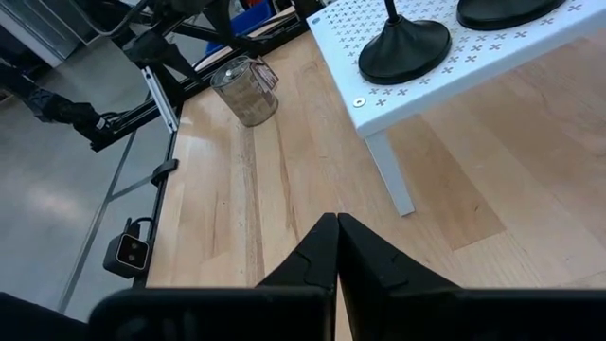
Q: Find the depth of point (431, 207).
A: 299 mm
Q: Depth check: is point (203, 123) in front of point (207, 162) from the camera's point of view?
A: nope
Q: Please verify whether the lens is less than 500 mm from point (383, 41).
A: yep
